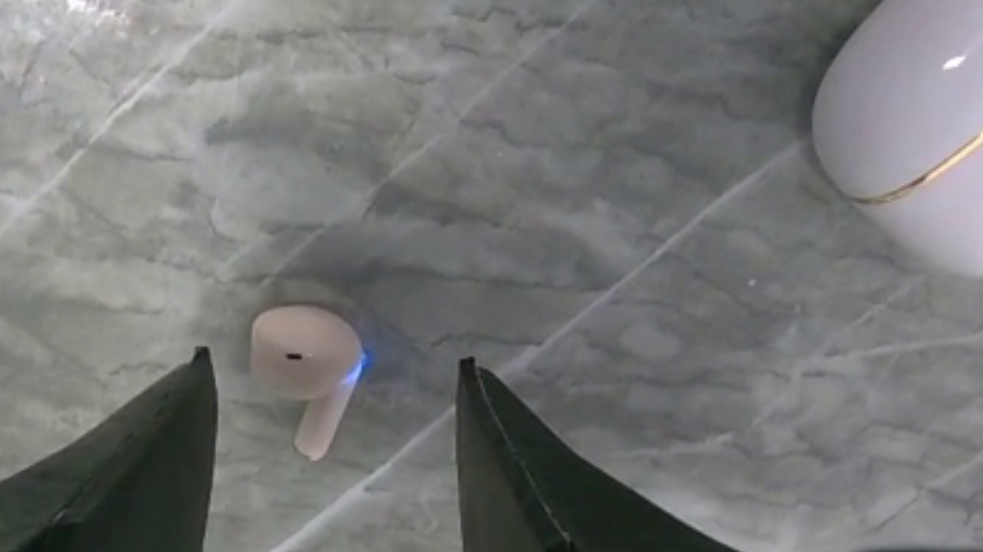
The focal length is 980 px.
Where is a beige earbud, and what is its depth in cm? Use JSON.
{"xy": [305, 347], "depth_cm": 16.1}
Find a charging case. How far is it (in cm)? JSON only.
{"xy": [976, 112], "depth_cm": 12.1}
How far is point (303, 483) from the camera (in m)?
0.181
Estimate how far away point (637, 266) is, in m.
0.158
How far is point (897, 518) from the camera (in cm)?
18.2
